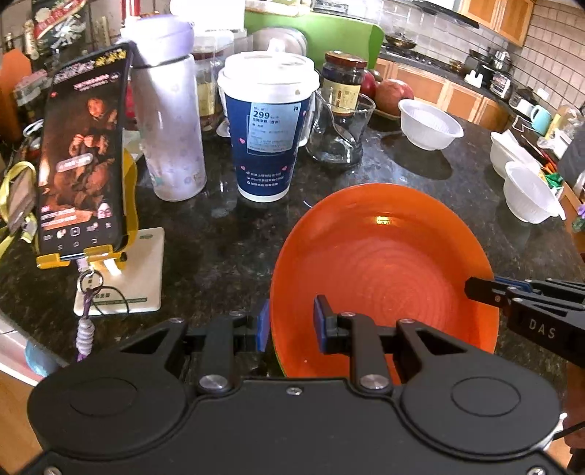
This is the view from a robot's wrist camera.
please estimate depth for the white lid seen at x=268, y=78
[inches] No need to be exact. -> I'd say 7 in.
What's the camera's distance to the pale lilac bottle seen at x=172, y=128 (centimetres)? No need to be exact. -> The depth is 23 cm.
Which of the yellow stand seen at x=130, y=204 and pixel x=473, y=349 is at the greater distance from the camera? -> The yellow stand seen at x=130, y=204 is further away.
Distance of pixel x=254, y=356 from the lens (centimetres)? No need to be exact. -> It's roughly 19 cm from the lens.
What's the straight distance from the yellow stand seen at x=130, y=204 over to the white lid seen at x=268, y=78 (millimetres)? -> I'd say 141 mm.
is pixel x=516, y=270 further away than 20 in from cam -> nope
